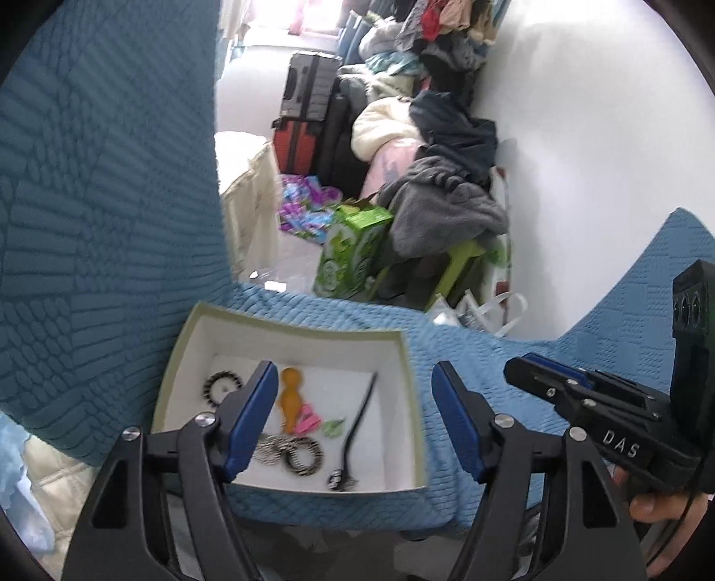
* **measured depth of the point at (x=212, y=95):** 0.21 metres
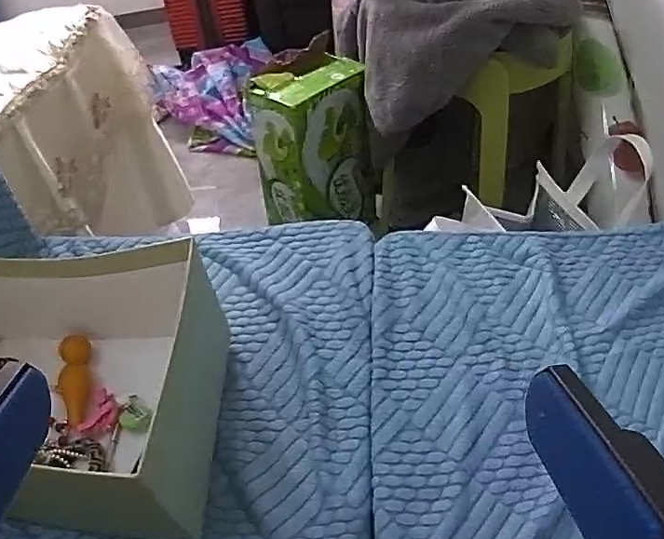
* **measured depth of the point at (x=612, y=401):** 0.38 metres
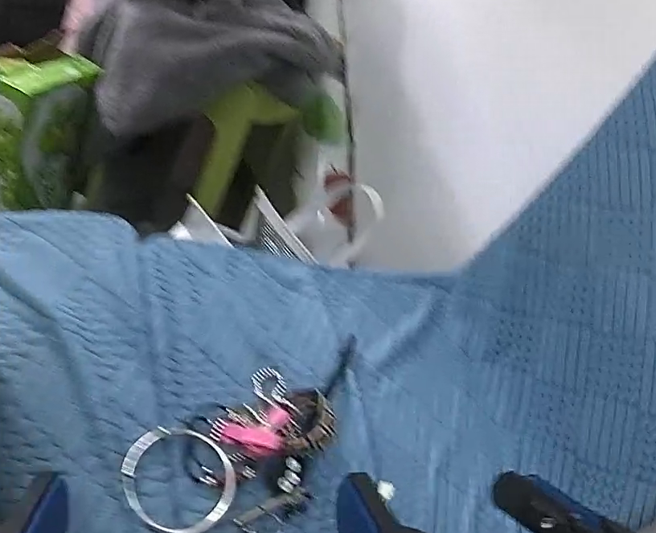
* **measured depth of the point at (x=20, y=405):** 0.24 metres
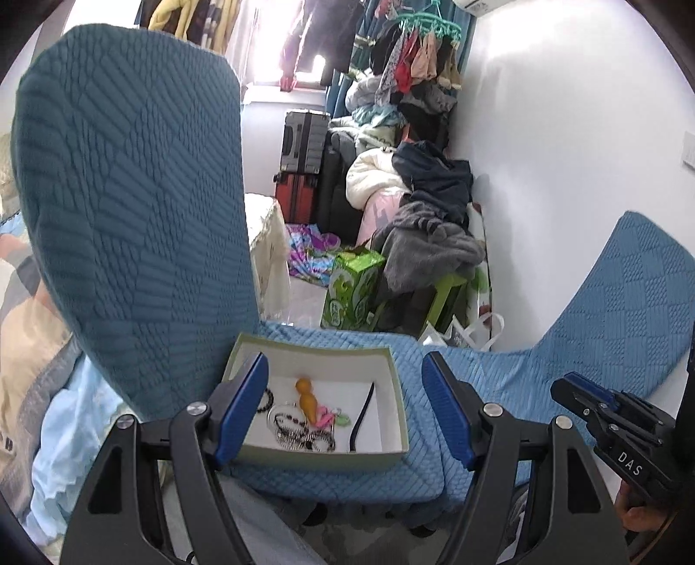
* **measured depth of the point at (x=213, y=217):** 0.31 metres
